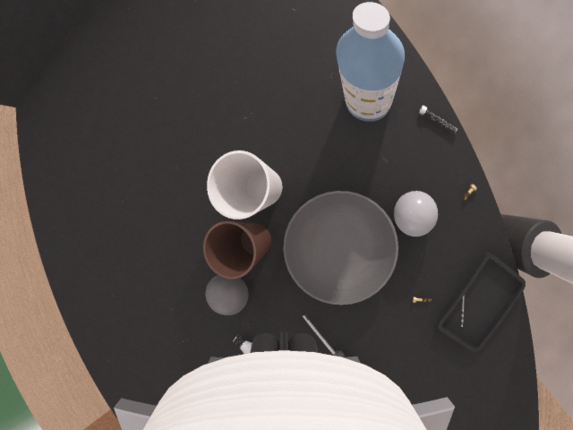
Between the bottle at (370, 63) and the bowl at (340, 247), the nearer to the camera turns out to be the bottle.
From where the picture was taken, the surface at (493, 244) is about 360 mm away.
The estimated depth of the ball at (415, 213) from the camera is 335 mm.
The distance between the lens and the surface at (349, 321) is 423 mm.
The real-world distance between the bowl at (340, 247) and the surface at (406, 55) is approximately 311 mm.
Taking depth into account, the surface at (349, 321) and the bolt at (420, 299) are 113 mm apart.
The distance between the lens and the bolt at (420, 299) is 387 mm.
